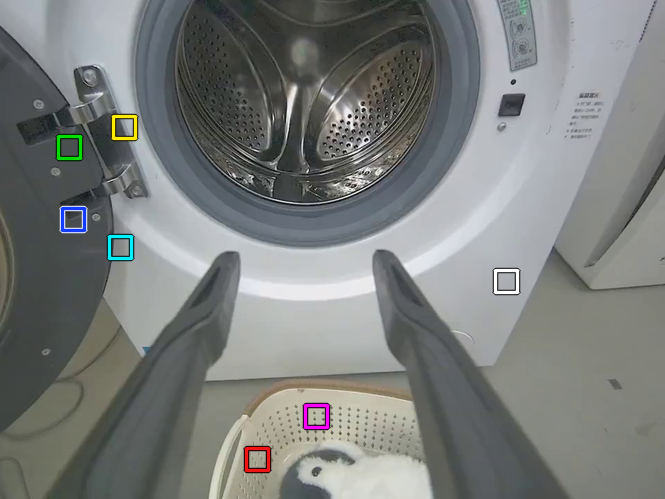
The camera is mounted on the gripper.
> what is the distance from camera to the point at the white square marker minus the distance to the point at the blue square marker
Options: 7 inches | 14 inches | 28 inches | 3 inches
7 inches
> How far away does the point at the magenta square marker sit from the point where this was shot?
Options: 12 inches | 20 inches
20 inches
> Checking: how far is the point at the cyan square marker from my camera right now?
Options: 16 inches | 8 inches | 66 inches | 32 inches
16 inches
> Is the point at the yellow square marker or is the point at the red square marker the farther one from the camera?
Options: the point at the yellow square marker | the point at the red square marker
the point at the red square marker
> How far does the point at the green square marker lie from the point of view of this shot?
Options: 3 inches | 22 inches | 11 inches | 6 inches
11 inches
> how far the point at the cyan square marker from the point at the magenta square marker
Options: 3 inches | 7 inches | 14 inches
14 inches
